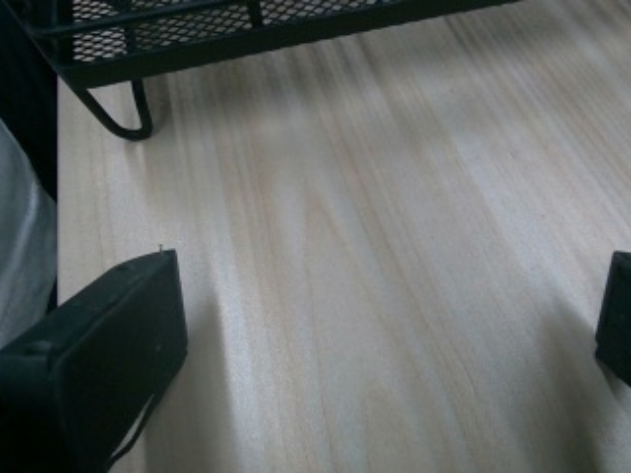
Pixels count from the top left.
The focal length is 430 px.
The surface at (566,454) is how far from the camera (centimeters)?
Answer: I'd say 10.6 centimetres.
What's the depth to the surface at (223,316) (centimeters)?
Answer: 13.4 centimetres from the camera.
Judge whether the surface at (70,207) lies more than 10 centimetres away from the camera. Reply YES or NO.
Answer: YES
